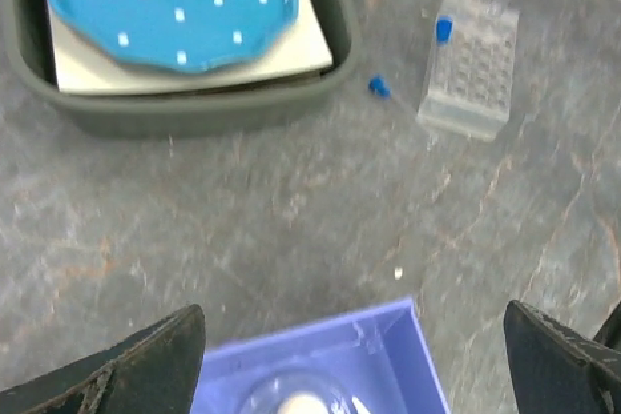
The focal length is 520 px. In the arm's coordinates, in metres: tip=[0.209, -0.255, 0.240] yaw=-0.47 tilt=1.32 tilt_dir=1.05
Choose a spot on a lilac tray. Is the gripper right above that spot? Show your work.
Lilac tray: at (371, 349)
Where the gripper would land: (308, 391)
Error right in the image ~ 0.055 m
Error up in the image ~ 0.049 m
Image right, in the arm's axes = (cos(yaw), sin(yaw)) = (cos(-0.47), sin(-0.47)) = (0.892, -0.453)
Image up, in the arm's axes = (-sin(yaw), cos(yaw)) = (0.453, 0.892)
Move = error right * image right + error up * image up = 0.055 * (0.892, -0.453) + 0.049 * (0.453, 0.892) = (0.071, 0.019) m
New position = tip + move = (0.209, -0.255) + (0.071, 0.019) = (0.280, -0.236) m
Distance to move = sqrt(0.071**2 + 0.019**2) = 0.073 m
Lined up (within 0.02 m)? 0.073 >= 0.02, so no
